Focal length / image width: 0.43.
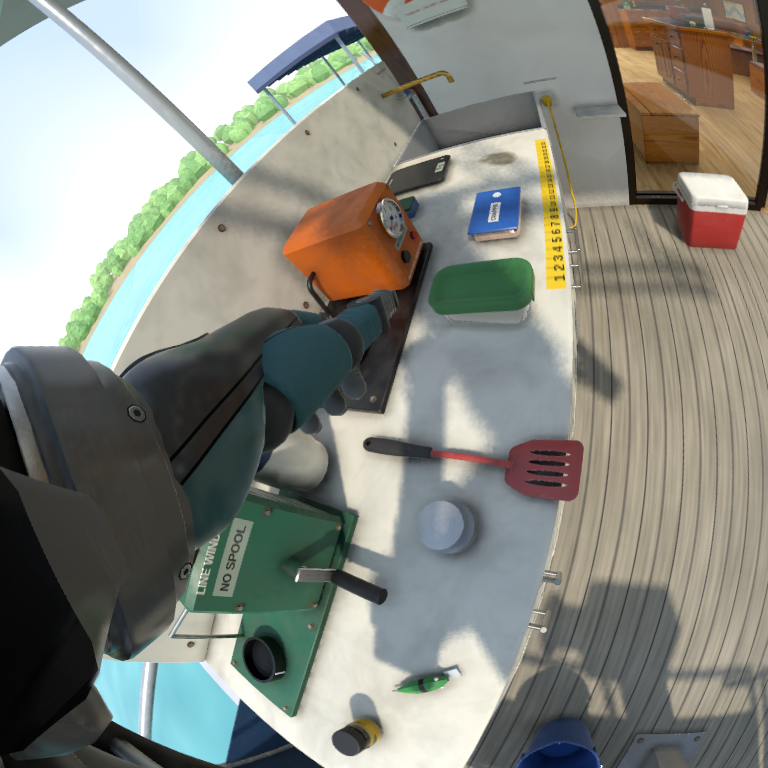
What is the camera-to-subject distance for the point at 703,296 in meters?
0.996

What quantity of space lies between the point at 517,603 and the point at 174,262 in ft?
2.398

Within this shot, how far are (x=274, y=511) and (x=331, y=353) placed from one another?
320mm

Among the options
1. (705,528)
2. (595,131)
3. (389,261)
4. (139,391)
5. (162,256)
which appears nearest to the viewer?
(139,391)

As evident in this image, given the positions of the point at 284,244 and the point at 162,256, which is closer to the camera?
the point at 284,244

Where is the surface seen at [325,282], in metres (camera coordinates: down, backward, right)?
(-0.216, -0.671, -0.125)

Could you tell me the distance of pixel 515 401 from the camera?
1.427ft

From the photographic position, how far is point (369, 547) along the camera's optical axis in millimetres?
444

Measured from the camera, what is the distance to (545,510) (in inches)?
13.71

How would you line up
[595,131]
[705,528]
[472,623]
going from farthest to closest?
[595,131]
[705,528]
[472,623]

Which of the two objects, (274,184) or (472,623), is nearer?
(472,623)

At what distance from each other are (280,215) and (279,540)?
65.6 centimetres

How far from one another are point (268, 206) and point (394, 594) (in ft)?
2.532

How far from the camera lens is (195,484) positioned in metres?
0.054

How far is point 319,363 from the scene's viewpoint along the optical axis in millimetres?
101

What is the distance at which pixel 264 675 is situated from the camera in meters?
0.380

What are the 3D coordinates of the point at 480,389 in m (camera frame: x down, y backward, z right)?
(0.008, -0.473, 0.143)

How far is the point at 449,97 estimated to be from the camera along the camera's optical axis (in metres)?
1.253

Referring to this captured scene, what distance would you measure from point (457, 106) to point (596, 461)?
1849 millimetres

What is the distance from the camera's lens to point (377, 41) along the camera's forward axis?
1.012 m

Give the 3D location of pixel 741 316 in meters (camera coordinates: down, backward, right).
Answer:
(-0.313, -0.844, 1.655)

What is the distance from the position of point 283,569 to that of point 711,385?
156.8 cm

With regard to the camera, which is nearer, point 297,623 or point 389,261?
point 297,623
